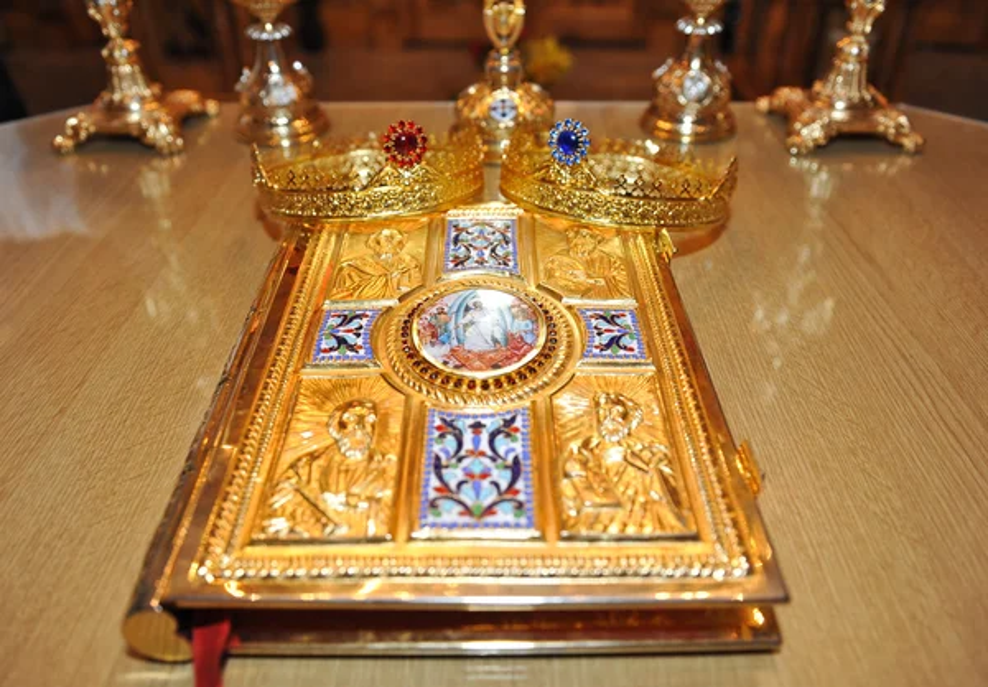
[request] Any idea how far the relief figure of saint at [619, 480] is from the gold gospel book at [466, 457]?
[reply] about 7.6 cm
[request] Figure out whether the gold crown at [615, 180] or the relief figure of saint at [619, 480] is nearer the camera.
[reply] the relief figure of saint
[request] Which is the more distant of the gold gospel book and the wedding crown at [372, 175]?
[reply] the wedding crown
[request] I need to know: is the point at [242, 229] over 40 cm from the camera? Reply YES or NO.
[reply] YES
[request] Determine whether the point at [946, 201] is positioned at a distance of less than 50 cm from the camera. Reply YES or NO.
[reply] NO
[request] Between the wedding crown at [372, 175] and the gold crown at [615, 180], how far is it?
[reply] about 16.7 cm
